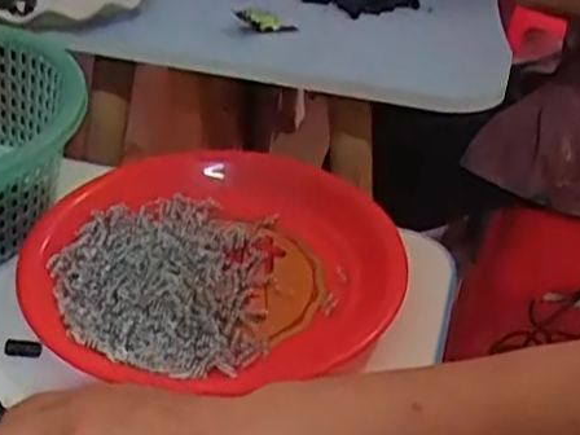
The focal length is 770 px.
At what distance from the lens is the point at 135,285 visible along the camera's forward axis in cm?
45.8

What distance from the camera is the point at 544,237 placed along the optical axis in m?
0.997

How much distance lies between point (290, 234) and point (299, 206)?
0.073ft

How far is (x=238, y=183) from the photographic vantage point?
56.3 cm

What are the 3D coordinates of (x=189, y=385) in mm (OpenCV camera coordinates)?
(-51, 86, 394)

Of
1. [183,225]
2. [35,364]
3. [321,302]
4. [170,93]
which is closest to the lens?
[35,364]

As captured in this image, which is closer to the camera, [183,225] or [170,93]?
[183,225]

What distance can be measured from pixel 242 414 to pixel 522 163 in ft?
2.072

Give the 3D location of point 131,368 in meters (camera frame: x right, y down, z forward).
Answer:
(-0.082, 0.078, 0.399)

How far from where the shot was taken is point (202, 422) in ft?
1.004

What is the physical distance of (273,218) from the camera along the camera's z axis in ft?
1.760

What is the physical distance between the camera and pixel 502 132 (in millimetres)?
808

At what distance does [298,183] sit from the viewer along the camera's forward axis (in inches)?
21.41

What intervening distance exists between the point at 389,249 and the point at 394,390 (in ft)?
0.580

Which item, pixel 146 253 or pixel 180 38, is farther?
pixel 180 38

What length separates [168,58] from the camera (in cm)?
66.0

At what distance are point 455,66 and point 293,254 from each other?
0.333 m

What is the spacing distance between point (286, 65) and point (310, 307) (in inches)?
18.92

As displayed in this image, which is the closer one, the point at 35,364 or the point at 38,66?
the point at 35,364

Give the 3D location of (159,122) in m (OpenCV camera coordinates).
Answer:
(-0.266, -0.194, 1.570)

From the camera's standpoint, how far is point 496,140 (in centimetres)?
82.7

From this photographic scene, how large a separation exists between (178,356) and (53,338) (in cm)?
6.7

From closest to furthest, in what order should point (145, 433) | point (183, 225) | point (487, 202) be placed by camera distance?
point (145, 433) → point (183, 225) → point (487, 202)
